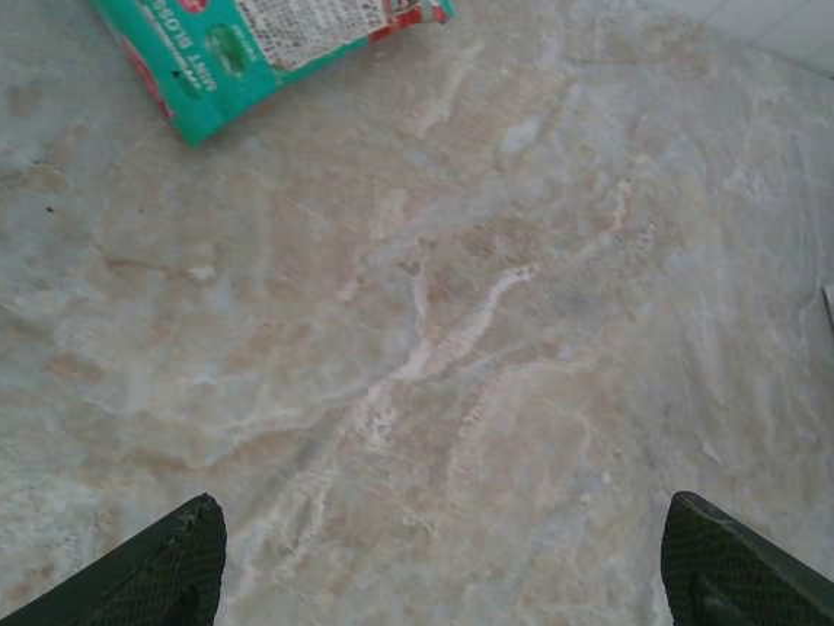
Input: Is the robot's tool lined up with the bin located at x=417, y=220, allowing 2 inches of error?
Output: The camera can't see the bin from here.
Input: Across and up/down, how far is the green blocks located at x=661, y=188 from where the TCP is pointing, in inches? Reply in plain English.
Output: I don't see any green blocks in this image.
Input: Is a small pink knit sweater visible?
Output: No.
